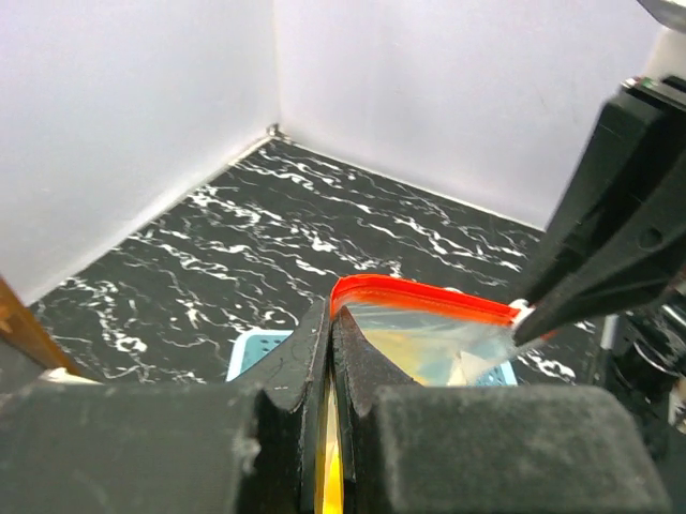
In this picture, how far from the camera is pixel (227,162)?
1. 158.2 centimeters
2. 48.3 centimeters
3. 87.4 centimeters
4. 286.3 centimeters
3

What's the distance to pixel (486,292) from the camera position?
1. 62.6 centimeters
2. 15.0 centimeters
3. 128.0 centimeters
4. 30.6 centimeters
1

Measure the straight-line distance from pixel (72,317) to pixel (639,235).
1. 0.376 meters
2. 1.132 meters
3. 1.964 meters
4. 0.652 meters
4

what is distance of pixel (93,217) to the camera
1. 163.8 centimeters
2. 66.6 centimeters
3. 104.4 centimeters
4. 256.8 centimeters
2

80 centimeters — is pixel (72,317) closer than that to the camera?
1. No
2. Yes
2

